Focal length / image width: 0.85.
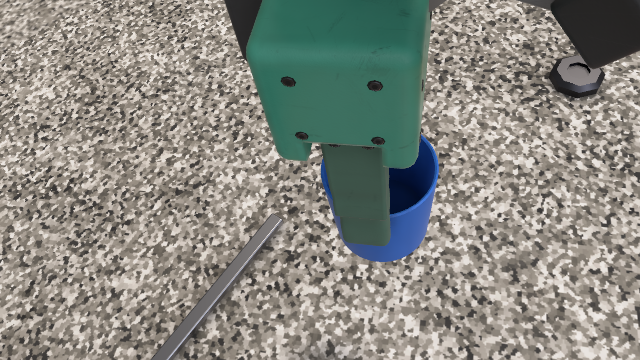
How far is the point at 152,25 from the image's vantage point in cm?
65.6

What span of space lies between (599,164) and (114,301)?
43.9 centimetres

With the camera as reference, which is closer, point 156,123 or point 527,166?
point 527,166

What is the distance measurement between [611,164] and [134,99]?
1.569ft

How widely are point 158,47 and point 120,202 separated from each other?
0.209m

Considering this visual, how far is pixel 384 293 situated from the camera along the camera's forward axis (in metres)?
0.440

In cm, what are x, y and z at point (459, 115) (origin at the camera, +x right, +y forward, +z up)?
(13.5, 52.7, 6.2)

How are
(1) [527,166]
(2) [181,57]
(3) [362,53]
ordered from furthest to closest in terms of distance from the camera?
(2) [181,57] → (1) [527,166] → (3) [362,53]

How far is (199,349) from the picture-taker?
17.11 inches

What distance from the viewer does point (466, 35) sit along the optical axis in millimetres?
583

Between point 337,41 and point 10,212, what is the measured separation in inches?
19.74

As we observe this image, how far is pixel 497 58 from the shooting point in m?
0.560

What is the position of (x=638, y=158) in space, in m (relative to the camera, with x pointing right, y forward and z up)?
(0.280, 0.478, 0.019)

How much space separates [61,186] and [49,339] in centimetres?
15.6

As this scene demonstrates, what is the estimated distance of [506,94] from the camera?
1.750 ft

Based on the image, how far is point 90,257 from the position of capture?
1.618 ft

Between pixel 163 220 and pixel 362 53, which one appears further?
pixel 163 220

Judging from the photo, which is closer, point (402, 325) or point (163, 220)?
point (402, 325)

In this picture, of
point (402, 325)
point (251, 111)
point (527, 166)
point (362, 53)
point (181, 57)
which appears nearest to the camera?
point (362, 53)

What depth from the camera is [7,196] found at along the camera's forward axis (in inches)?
21.37

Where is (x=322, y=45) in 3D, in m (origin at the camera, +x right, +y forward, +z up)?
(0.001, 0.141, 0.035)

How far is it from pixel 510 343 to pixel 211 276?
0.809 feet

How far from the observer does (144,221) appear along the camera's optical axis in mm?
507
